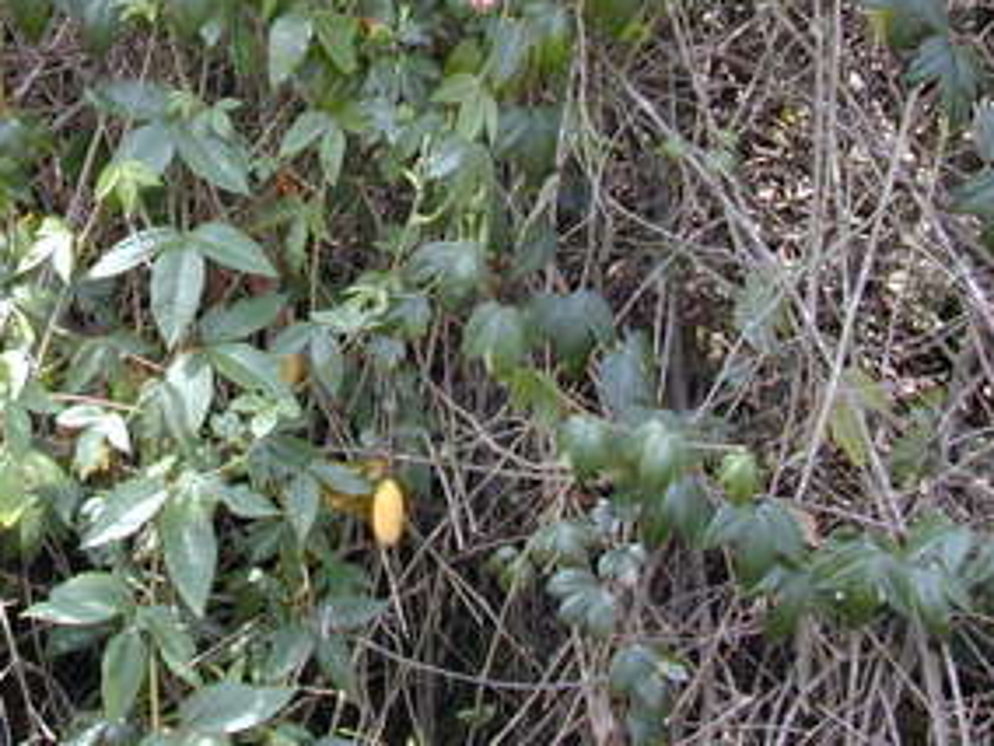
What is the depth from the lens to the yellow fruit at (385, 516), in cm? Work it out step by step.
Opposite edges: (387, 476), (387, 548)
Real size across the view: about 6.8 cm
Apparent size = 548 - 476 = 72 px
Focal length: about 2290 px
Depth = focal length * real size / apparent size = 2290 * 6.8 / 72 = 216.3 cm
